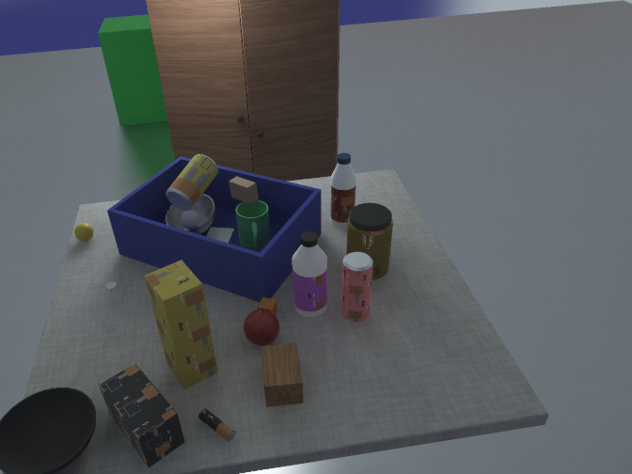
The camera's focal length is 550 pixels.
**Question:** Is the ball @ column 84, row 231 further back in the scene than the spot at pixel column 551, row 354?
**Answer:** No.

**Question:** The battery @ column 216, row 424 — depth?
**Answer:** 0.836 m.

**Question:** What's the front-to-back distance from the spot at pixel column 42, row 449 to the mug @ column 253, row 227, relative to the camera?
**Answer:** 0.342 m.

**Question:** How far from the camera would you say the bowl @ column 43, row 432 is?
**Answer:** 0.838 m.

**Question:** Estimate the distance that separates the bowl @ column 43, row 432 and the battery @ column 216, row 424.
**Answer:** 0.277 m.

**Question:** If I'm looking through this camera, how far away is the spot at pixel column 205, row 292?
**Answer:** 1.103 m.

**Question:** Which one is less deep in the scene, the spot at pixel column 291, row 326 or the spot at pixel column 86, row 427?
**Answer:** The spot at pixel column 86, row 427.

